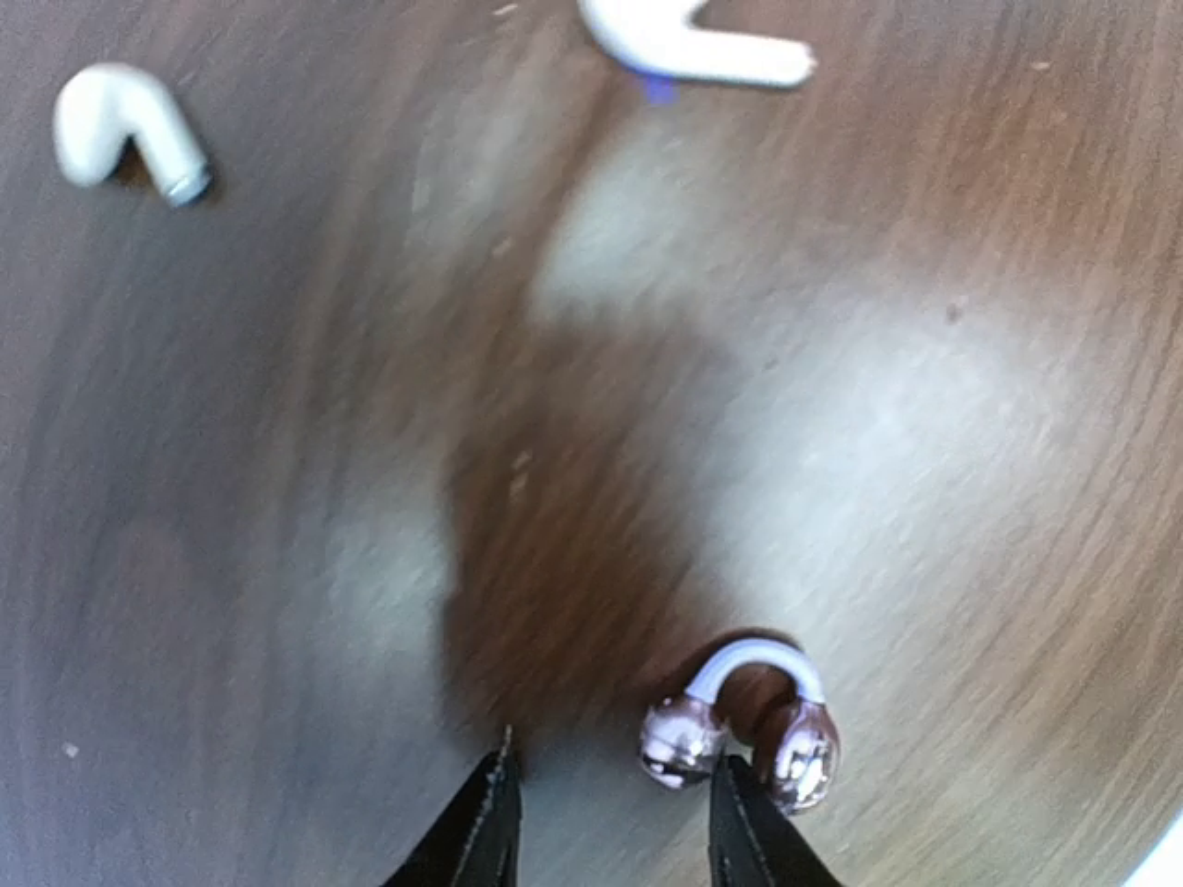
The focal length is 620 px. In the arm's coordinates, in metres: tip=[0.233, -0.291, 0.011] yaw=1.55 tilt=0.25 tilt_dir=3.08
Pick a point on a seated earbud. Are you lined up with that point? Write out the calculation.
Seated earbud: at (684, 734)
Spot straight below the gripper: (613, 773)
Gap right in the picture ≈ 0.011 m
Gap up in the picture ≈ 0.011 m
Picture right, in the arm's axes = (cos(yaw), sin(yaw)) = (cos(1.55), sin(1.55)) = (0.021, 1.000)
Picture up, in the arm's axes = (-sin(yaw), cos(yaw)) = (-1.000, 0.021)
Move = gap right · picture right + gap up · picture up = 0.011 · (0.021, 1.000) + 0.011 · (-1.000, 0.021) = (-0.011, 0.011) m
New position = tip + move = (0.233, -0.291) + (-0.011, 0.011) = (0.222, -0.280) m
Distance to move = √((-0.011)² + 0.011²) = 0.016 m
Lined up (within 0.02 m)? 0.016 < 0.02, so yes
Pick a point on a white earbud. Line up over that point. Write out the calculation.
White earbud: at (651, 36)
Spot straight below the gripper: (613, 773)
Gap right in the picture ≈ 0.004 m
Gap up in the picture ≈ 0.110 m
Picture right, in the arm's axes = (cos(yaw), sin(yaw)) = (cos(1.55), sin(1.55)) = (0.021, 1.000)
Picture up, in the arm's axes = (-sin(yaw), cos(yaw)) = (-1.000, 0.021)
Move = gap right · picture right + gap up · picture up = 0.004 · (0.021, 1.000) + 0.110 · (-1.000, 0.021) = (-0.110, 0.006) m
New position = tip + move = (0.233, -0.291) + (-0.110, 0.006) = (0.123, -0.285) m
Distance to move = √((-0.110)² + 0.006²) = 0.110 m
Lined up already (within 0.02 m)? 0.110 ≥ 0.02, so no
